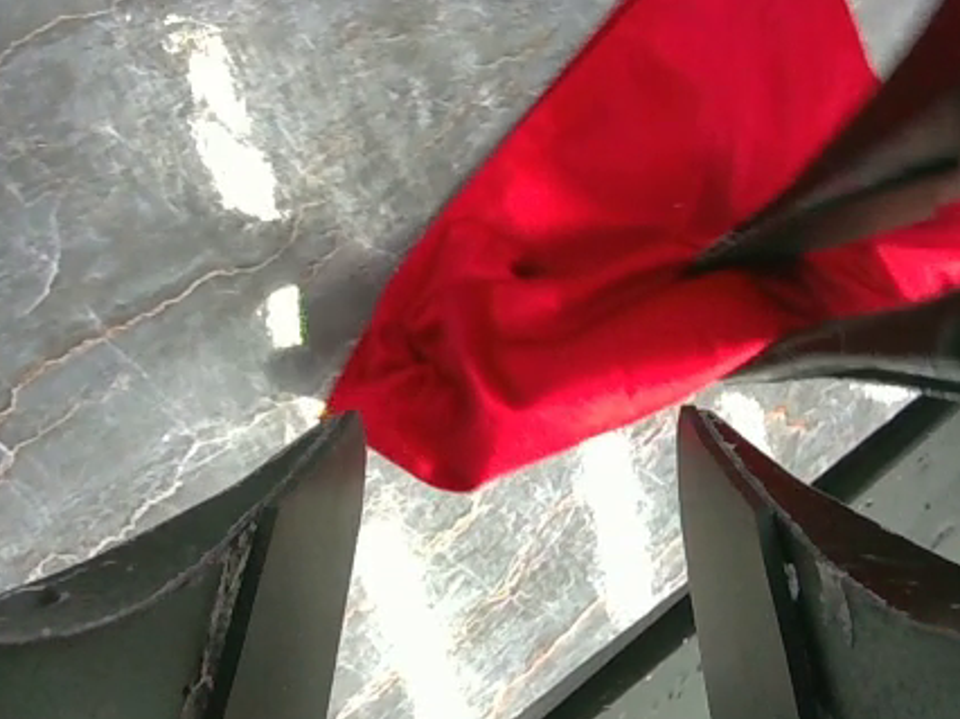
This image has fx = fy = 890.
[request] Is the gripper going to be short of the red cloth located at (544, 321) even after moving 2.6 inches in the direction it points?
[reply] No
